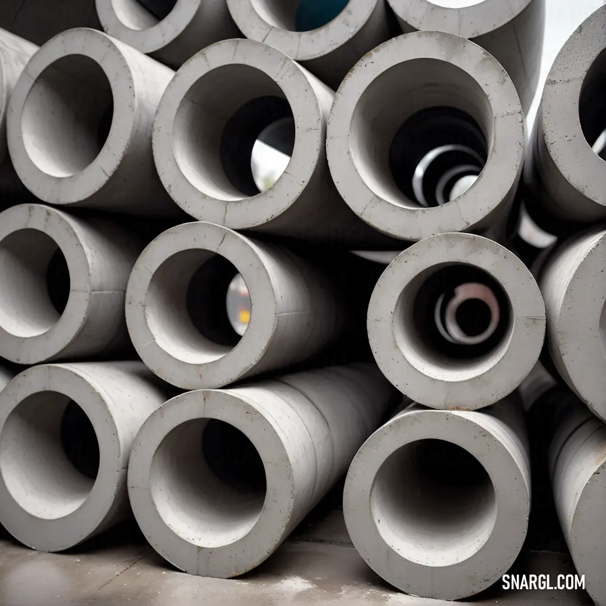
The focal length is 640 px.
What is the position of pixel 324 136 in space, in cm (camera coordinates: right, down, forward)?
(12, -93, 356)

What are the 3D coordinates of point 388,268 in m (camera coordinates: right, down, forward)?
(0.43, -0.18, 3.25)

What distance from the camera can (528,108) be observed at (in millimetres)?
5359

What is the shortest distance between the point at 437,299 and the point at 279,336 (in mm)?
3099

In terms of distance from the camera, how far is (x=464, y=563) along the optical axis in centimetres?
301

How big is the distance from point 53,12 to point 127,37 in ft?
6.04

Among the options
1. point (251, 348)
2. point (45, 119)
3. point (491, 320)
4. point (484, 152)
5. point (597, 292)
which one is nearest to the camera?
point (597, 292)

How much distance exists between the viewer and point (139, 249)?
4.40m

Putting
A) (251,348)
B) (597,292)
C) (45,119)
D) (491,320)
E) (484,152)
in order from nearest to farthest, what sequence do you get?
(597,292)
(251,348)
(45,119)
(484,152)
(491,320)

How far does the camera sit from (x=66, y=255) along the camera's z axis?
3850 mm

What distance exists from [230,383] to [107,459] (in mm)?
821

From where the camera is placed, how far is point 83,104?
440cm

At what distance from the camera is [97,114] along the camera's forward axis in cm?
460

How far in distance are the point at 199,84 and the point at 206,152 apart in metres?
0.51

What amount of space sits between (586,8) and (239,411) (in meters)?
3.06

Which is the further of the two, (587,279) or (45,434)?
(45,434)

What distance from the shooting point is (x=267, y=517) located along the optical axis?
3258 mm

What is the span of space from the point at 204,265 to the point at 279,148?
2.23m

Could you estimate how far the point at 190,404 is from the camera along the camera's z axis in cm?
343

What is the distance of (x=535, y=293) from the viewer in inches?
121

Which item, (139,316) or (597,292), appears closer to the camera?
(597,292)

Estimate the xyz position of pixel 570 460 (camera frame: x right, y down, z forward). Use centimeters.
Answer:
(139, 82, 332)
